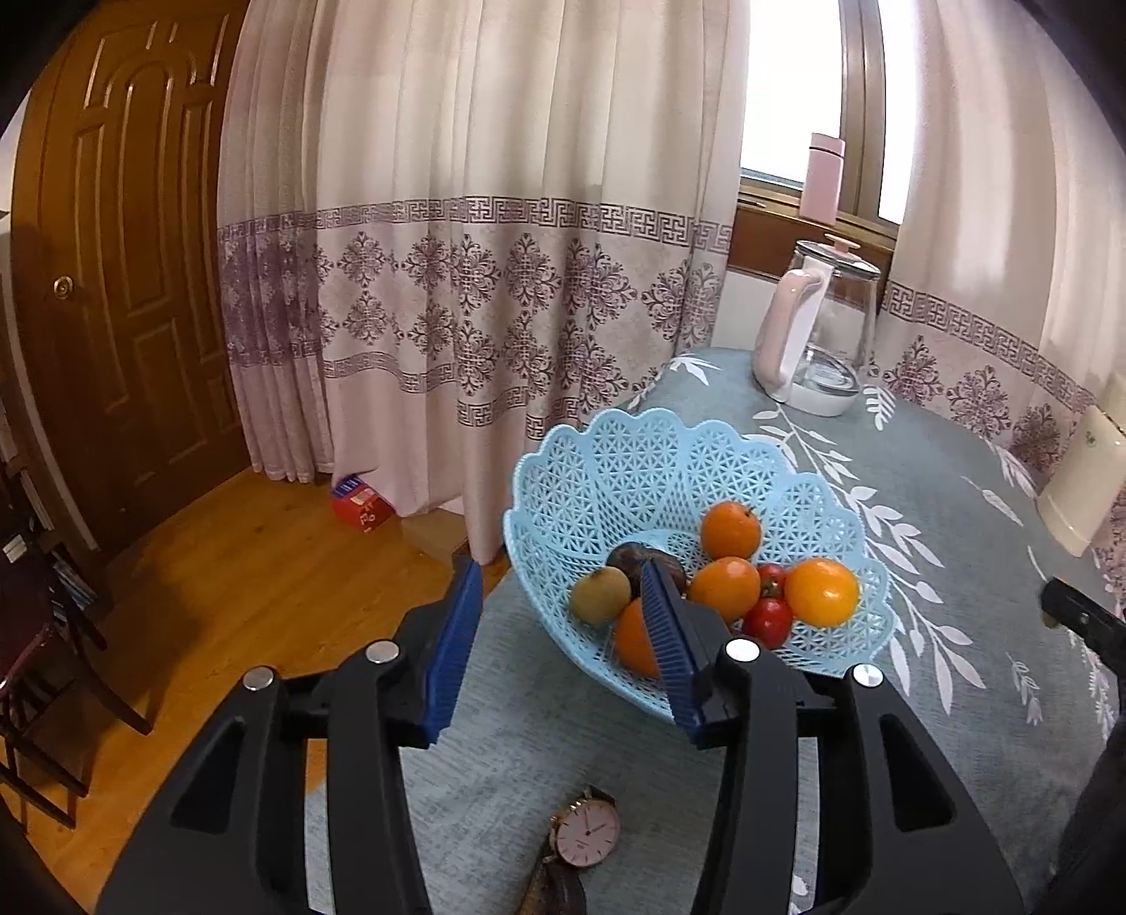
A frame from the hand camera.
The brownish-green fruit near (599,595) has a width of 3 cm.
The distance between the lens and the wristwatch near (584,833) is 12 cm.
